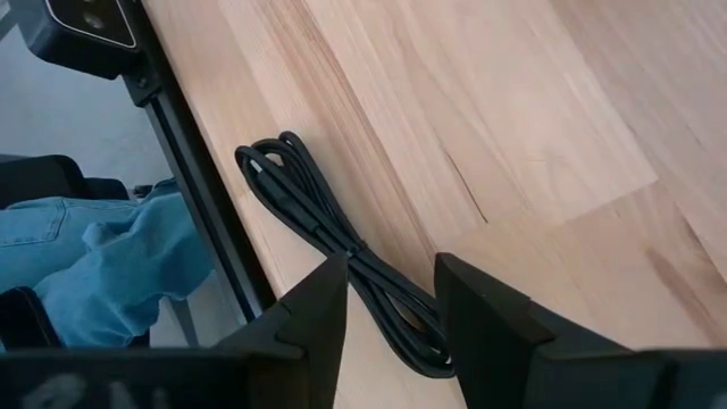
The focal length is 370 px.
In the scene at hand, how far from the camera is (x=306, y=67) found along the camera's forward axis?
0.661ft

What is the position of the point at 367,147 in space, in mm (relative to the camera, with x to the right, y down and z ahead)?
(2, -30, 192)

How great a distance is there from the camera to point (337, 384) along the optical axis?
0.202 meters

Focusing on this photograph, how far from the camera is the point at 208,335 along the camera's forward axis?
42.50 inches

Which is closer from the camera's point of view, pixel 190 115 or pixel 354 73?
pixel 354 73

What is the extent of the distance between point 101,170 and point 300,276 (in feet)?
4.789

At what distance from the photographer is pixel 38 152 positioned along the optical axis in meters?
1.445

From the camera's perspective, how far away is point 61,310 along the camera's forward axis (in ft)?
1.607

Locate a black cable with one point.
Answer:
(307,205)

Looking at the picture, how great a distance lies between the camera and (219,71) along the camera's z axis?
22.0 centimetres

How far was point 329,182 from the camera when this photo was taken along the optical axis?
19.9cm

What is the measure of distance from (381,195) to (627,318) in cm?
12.1

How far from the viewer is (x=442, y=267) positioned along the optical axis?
99 millimetres

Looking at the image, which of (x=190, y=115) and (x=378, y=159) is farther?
(x=190, y=115)

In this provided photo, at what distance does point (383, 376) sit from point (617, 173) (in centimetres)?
14.7

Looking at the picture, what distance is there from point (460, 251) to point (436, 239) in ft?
0.042

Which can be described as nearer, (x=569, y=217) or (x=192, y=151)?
(x=569, y=217)

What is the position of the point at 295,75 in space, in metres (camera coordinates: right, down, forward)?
(-0.038, -0.071, 0.203)
